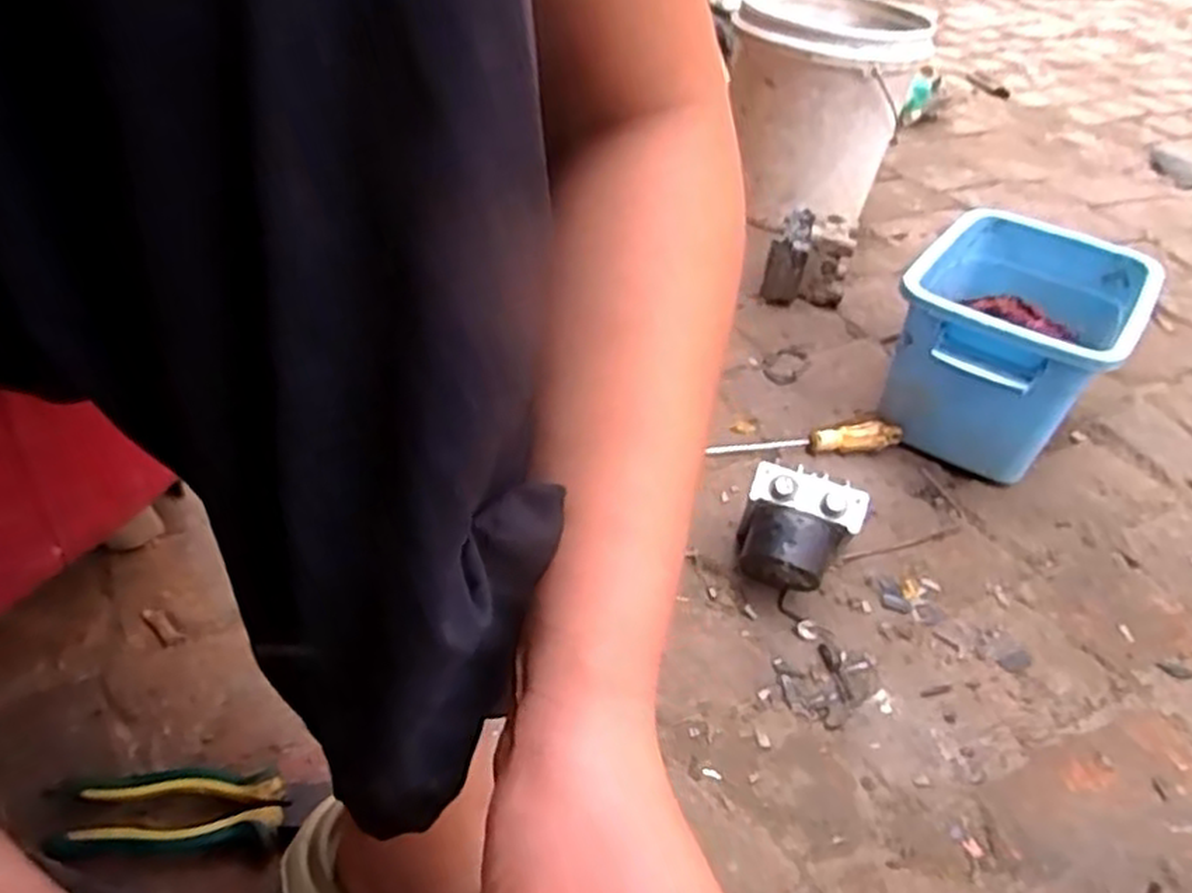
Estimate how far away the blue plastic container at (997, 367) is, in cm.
87.5
